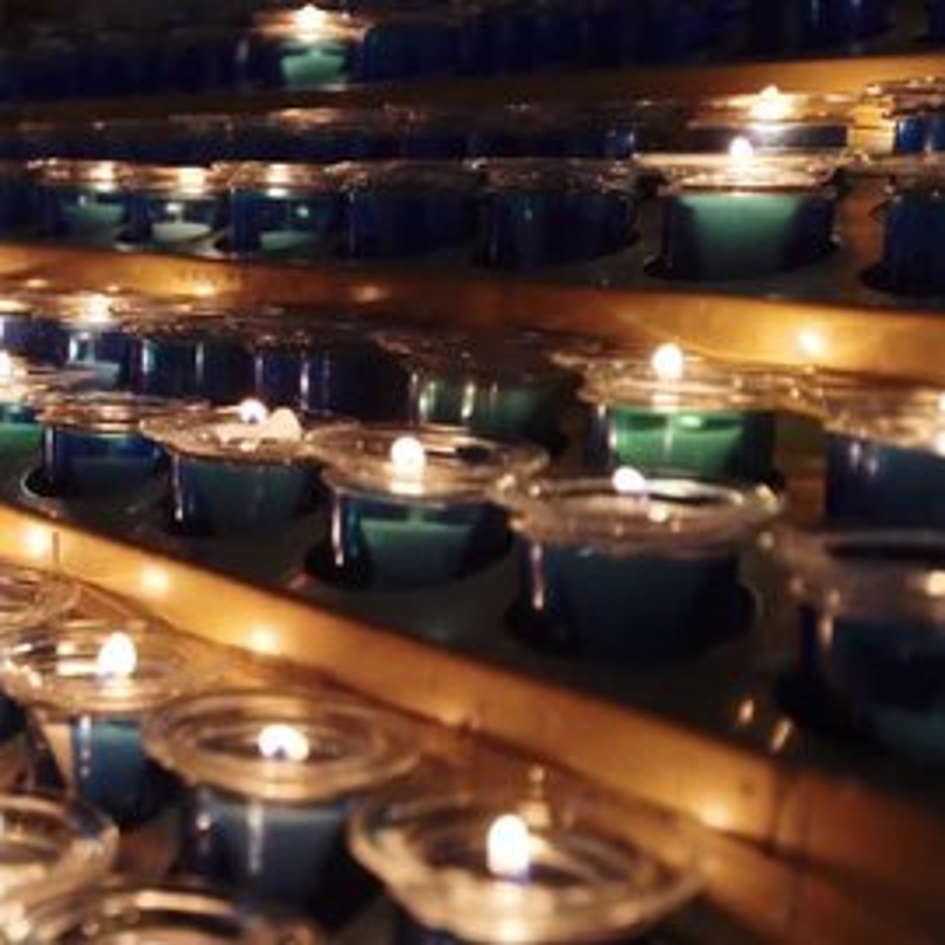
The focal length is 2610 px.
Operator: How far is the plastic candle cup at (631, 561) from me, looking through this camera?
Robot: 58.5 cm
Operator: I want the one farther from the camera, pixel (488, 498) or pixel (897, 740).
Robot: pixel (488, 498)
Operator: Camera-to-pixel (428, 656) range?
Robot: 63.1 cm
